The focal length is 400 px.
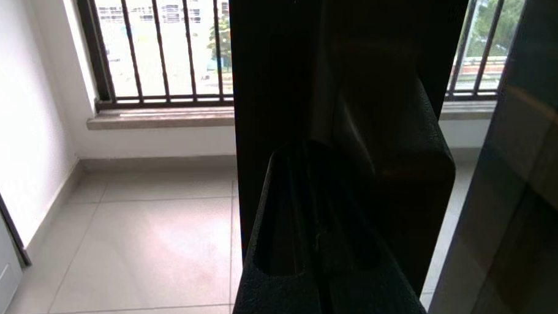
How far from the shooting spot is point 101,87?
2009 millimetres

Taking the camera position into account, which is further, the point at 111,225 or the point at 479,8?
the point at 479,8

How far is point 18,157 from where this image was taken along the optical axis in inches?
57.64

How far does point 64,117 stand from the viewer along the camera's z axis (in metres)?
1.850

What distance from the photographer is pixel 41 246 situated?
1475 mm

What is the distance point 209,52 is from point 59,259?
3.829 ft

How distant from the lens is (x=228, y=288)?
53.12 inches

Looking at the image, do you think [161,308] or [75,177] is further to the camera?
[75,177]

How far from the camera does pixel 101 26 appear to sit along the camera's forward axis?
74.24 inches

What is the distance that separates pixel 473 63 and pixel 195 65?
148.3 cm

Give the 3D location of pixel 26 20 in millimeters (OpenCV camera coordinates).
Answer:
(-1025, -551, 1575)

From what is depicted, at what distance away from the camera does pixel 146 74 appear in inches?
79.83

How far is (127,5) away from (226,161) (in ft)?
2.852

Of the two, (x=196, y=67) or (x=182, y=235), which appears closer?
(x=182, y=235)

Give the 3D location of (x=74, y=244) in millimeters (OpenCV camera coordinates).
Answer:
(-792, 338, 1490)

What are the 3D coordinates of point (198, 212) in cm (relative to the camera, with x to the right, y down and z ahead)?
(-35.0, 23.5, 166.7)

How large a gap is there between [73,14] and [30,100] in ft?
1.469

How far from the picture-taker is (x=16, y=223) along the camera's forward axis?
4.671ft

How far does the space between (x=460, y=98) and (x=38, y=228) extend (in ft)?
6.895

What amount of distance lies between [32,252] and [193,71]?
43.58 inches

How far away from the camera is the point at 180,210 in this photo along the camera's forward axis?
1672mm
